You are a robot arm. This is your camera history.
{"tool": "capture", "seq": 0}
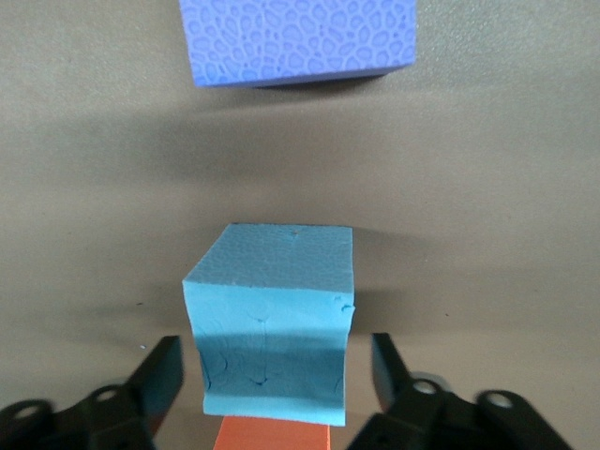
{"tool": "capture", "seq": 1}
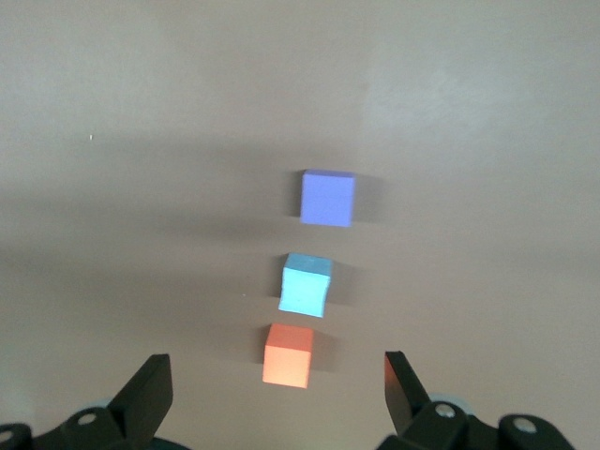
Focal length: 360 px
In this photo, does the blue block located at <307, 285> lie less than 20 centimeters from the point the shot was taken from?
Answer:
No
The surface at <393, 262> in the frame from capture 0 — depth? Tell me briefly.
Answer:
Approximately 16.9 centimeters.
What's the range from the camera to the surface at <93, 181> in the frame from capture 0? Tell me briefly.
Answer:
Roughly 17.1 centimeters from the viewpoint.
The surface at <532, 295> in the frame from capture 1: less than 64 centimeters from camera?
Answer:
Yes
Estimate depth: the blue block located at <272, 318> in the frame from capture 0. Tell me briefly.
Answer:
About 12.5 centimeters from the camera.
